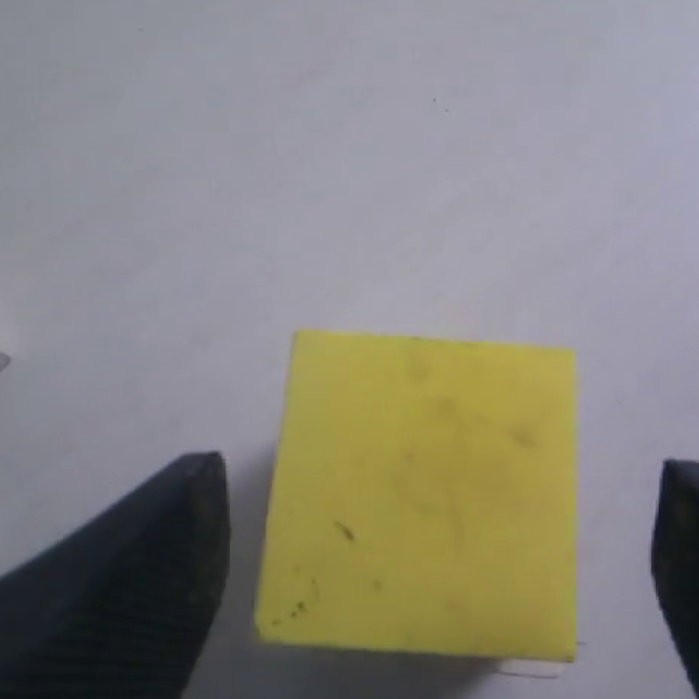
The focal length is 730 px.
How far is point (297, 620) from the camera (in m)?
0.133
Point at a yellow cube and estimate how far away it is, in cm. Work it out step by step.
Position in the image: (423, 526)
Edges: (414, 649), (435, 341)
Apparent size = √((435 − 414)² + (649 − 341)²) = 309 px
True size ≈ 5.8 cm
Depth = focal length × true size / apparent size = 730 × 5.8 / 309 = 13.7 cm
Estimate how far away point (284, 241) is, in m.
0.307
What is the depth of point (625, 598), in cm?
27.0
